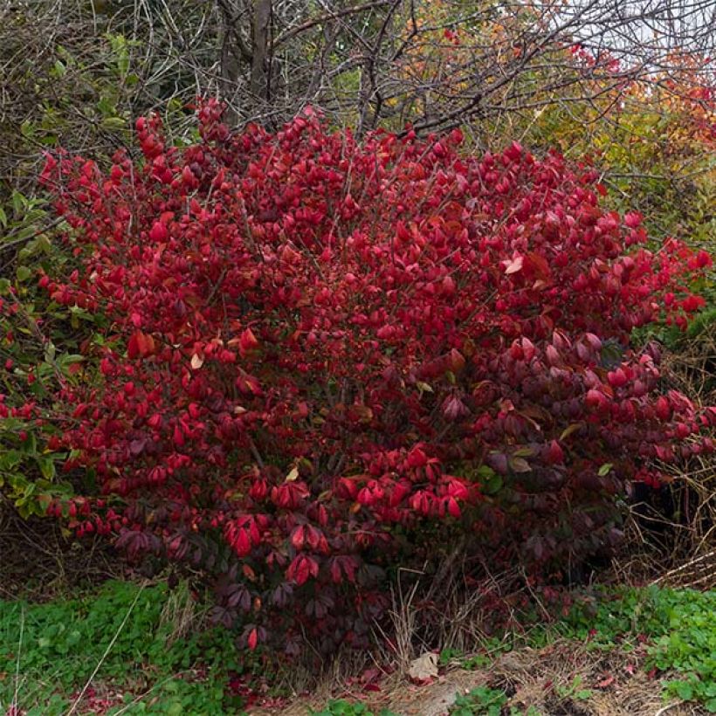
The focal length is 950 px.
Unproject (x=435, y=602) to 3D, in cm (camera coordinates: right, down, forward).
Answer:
(33, 106, 410)

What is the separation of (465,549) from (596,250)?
1.52 m

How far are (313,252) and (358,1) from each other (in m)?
3.76

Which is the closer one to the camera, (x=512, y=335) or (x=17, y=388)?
(x=512, y=335)

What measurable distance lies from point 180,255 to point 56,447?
1.26 meters

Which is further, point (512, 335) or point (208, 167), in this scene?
point (208, 167)

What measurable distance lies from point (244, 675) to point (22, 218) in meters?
2.96

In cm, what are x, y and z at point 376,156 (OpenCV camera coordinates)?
(7, -79, 372)

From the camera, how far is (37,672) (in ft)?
14.6

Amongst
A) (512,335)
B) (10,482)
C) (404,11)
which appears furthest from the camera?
(404,11)

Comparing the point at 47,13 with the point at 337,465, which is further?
the point at 47,13

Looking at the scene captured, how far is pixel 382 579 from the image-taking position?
3.91 m

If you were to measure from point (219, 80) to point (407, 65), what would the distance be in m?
1.34

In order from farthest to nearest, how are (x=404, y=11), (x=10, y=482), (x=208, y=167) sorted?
(x=404, y=11) → (x=10, y=482) → (x=208, y=167)

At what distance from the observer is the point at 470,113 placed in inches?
207

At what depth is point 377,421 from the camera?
146 inches

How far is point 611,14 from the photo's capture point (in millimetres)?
5238

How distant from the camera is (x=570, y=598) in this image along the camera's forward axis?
395 cm

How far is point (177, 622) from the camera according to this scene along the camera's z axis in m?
4.74

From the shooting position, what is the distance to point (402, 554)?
4.17 meters

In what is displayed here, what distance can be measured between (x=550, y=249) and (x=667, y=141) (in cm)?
368

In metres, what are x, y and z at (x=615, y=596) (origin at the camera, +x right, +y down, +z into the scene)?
(1.13, 1.05, 4.18)

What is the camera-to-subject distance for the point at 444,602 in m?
4.15
